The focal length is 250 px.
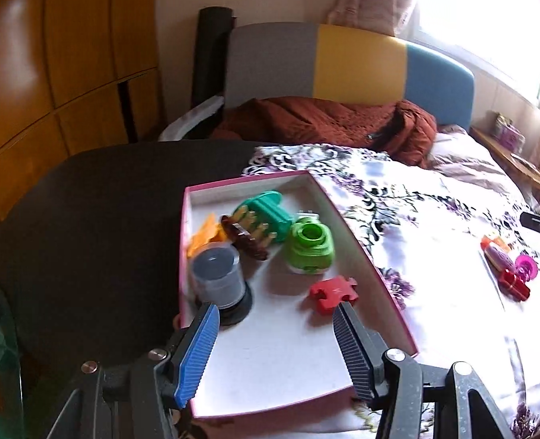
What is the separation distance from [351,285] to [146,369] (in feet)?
0.68

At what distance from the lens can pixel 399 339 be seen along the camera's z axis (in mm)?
179

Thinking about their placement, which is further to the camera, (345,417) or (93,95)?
(93,95)

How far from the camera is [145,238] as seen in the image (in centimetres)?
30.7

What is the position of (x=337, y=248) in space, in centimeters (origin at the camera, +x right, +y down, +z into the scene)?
(8.1, 3.4, 28.4)

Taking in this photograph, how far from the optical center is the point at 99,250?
0.950ft

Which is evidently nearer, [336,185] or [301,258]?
[301,258]

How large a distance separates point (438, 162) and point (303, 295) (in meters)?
0.68

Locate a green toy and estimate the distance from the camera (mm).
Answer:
[310, 246], 242 mm

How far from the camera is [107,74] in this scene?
77.0cm

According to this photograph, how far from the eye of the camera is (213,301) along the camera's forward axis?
197 millimetres

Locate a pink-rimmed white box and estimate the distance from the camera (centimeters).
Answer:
(289, 357), 18.9 centimeters

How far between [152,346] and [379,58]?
1118 millimetres

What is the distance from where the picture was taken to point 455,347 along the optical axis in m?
0.18

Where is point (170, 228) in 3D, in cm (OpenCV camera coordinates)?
(-13.8, 1.1, 32.2)

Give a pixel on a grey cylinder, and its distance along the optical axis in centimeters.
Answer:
(215,275), 18.5 centimeters

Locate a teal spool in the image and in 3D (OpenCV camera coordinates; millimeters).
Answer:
(269, 212), at (-1, -9, 285)

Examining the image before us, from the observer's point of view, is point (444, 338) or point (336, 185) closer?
point (444, 338)

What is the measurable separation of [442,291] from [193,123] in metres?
0.82

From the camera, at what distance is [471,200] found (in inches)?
16.08

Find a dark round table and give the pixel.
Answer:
(93,210)

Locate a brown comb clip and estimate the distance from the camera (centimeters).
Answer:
(247, 235), 23.3 centimeters

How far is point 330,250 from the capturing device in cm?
24.1
